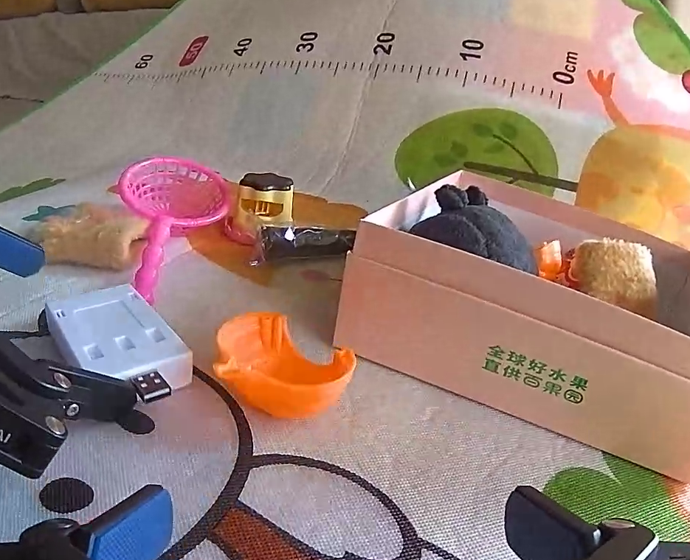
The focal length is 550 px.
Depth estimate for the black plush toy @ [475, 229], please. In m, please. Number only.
0.283
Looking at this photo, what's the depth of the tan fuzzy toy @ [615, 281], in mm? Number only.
315
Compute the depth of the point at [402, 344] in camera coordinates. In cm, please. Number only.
25.9
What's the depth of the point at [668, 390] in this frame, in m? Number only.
0.208
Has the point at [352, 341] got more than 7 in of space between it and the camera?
Yep
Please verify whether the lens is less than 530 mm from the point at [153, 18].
Nope
